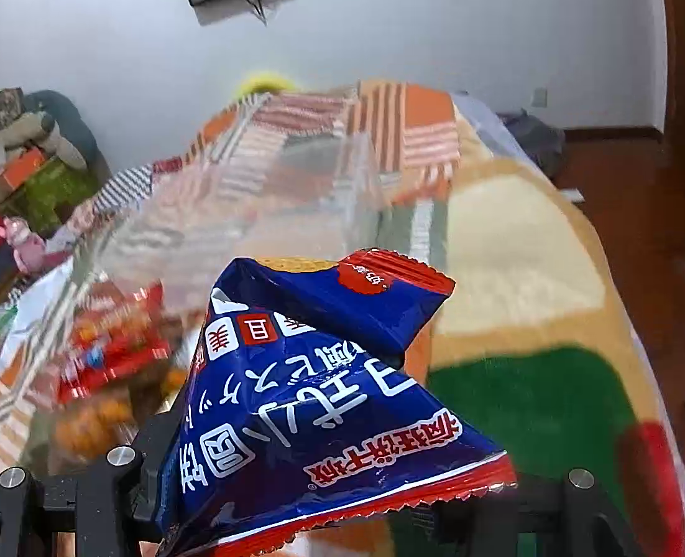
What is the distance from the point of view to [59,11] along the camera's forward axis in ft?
3.49

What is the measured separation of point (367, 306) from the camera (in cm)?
10.2

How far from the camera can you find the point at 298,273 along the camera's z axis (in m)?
0.10

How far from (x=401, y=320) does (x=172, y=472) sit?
0.223 ft

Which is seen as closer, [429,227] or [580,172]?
[429,227]

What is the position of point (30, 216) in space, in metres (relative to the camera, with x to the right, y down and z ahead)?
(-1.348, -0.290, 1.253)

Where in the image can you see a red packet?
(112, 343)

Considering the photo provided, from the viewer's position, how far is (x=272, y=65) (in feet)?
4.60

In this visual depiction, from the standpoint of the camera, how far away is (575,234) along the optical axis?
0.28 meters

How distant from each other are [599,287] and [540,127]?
135.7 cm

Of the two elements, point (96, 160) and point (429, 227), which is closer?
point (429, 227)

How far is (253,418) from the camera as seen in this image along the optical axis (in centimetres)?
6.8

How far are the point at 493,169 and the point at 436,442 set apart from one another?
36.1cm

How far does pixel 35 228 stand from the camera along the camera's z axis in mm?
1287

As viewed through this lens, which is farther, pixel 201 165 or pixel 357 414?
pixel 201 165

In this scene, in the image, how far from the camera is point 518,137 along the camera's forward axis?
1316 mm

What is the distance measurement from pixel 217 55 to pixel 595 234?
156.0cm

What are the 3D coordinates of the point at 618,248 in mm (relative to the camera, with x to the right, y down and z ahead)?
(954, -109, 1063)
